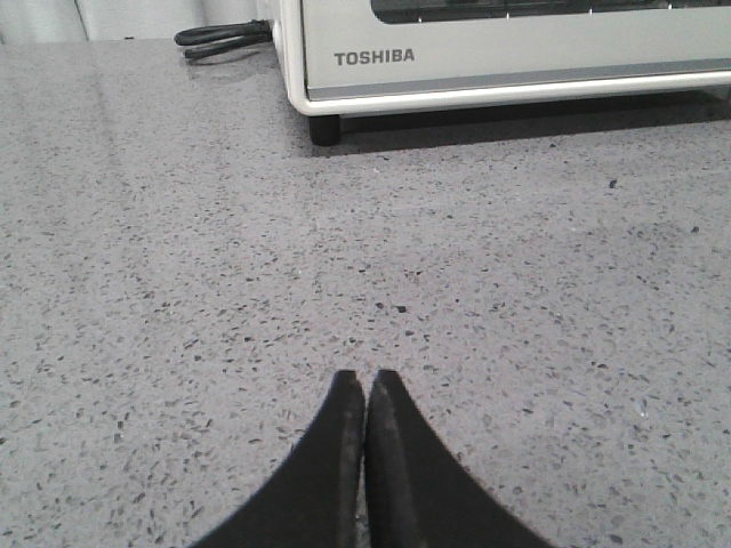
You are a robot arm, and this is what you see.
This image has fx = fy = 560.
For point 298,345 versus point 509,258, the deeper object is point 509,258.
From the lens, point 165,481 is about 156 millimetres away.
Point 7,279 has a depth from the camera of 233 millimetres.
